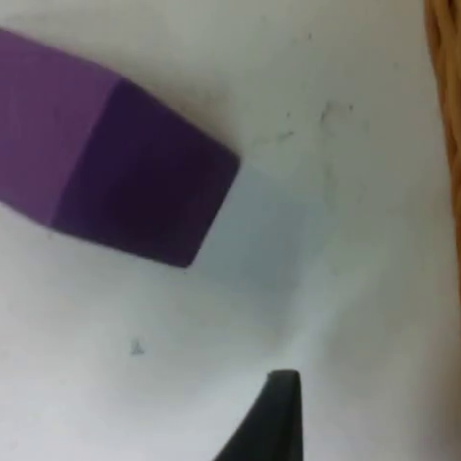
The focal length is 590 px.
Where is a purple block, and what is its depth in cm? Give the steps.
Pixel: (127, 189)
Edge pixels: (68, 233), (125, 79)
Size in pixels = √((125 - 68)² + (233 - 79)²) = 164 px
Actual size ≈ 2.8 cm
Depth = focal length · actual size / size in pixels = 590 · 2.8 / 164 = 10.1 cm
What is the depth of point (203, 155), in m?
0.13
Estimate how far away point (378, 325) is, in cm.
15.6
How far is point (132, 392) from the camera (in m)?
0.14
